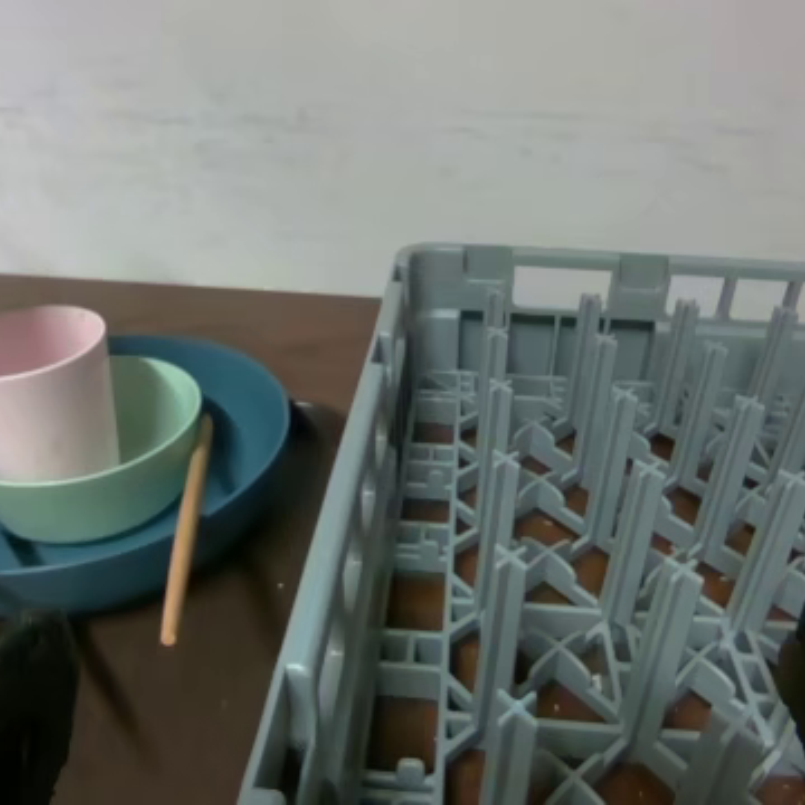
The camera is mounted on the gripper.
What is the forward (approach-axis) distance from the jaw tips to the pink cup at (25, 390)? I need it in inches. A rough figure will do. Looks like 8 in.
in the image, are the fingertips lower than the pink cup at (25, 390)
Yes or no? Yes.
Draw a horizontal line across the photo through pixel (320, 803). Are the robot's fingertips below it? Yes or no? No.
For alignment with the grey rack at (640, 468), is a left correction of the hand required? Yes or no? no
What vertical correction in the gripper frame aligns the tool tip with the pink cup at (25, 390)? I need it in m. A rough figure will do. It's 0.05 m down.
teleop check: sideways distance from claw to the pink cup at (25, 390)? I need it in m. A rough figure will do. From here, 0.16 m left.
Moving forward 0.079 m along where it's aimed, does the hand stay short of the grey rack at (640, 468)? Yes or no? yes
